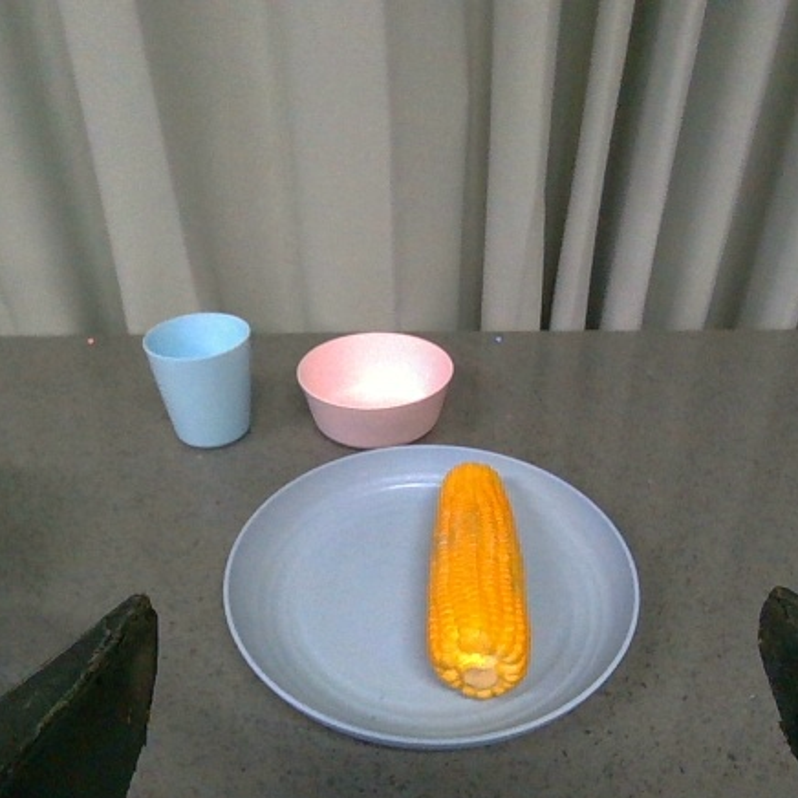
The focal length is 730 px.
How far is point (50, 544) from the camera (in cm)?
46.1
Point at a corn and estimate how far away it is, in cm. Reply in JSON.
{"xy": [478, 621], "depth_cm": 34.0}
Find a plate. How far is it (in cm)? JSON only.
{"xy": [328, 562], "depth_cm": 43.4}
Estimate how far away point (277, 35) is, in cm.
58.0
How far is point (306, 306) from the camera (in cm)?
72.2
